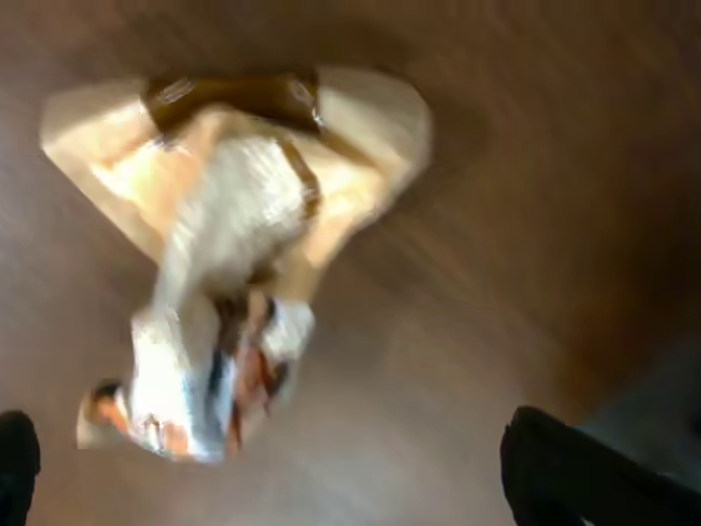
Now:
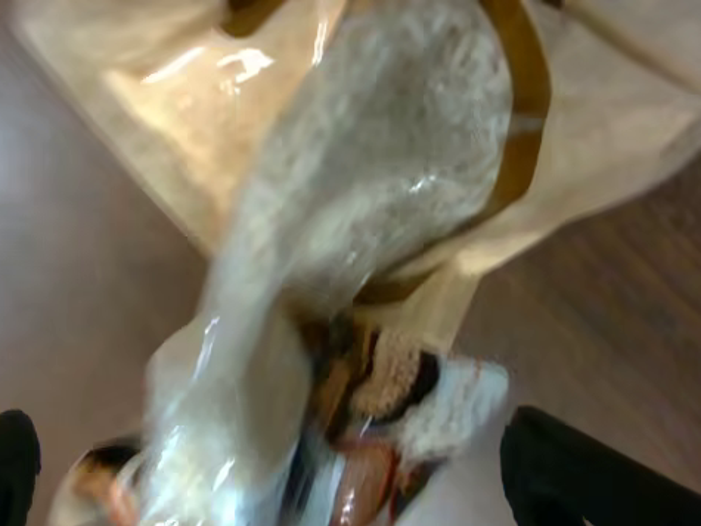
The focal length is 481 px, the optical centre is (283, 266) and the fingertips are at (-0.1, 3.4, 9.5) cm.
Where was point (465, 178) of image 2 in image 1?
[289, 214]
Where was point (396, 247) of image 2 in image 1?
[262, 251]
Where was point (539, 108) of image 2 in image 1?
[312, 178]
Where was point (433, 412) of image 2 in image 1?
[277, 331]
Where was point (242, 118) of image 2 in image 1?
[171, 190]
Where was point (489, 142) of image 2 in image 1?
[295, 196]
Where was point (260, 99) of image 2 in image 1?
[180, 181]
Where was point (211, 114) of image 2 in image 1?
[153, 187]
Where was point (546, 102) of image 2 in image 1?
[314, 175]
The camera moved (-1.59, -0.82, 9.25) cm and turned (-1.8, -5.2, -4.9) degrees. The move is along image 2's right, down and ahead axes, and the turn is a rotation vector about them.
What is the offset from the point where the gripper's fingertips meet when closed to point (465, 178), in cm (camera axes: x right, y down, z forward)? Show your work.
Match in image 1: (289, 214)
Lens distortion: small
Corrected for the turn = (289, 214) rotated by (1.8, 5.2, 4.9) degrees = (338, 201)
Disparity in x = 338 - 465 = -127 px
Pixels from centre = 338 - 283 = 55 px
Depth = (focal length * move right - pixels from centre * move ahead) / disparity = (481 * (-1.59) - 55 * 9.25) / (-127) = (-764.79 - 508.75) / (-127) = -1273.54 / (-127) = 10.0 cm
Right of the camera = (x - centre x) * depth / focal length = (465 - 283) * 10.0 / 481 = 3.8 cm
Down from the camera = (y - centre y) * depth / focal length = (178 - 266) * 10.0 / 481 = -1.8 cm
From the fingertips = (right, down, depth) - fingertips = (3.8, -1.8, 10.0) - (-0.1, 3.4, 9.5) = (3.9, -5.2, 0.5) cm
Would the fingertips close on that exact spot? no
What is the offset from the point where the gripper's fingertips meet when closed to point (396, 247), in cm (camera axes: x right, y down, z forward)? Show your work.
Match in image 1: (262, 251)
Lens distortion: small
Corrected for the turn = (262, 251) rotated by (1.8, 5.2, 4.9) degrees = (308, 236)
Disparity in x = 308 - 396 = -88 px
Pixels from centre = 308 - 283 = 25 px
Depth = (focal length * move right - pixels from centre * move ahead) / disparity = (481 * (-1.59) - 25 * 9.25) / (-88) = (-764.79 - 231.25) / (-88) = -996.04 / (-88) = 11.3 cm
Right of the camera = (x - centre x) * depth / focal length = (396 - 283) * 11.3 / 481 = 2.7 cm
Down from the camera = (y - centre y) * depth / focal length = (247 - 266) * 11.3 / 481 = -0.4 cm
From the fingertips = (right, down, depth) - fingertips = (2.7, -0.4, 11.3) - (-0.1, 3.4, 9.5) = (2.8, -3.8, 1.8) cm
Would the fingertips close on that exact spot? no
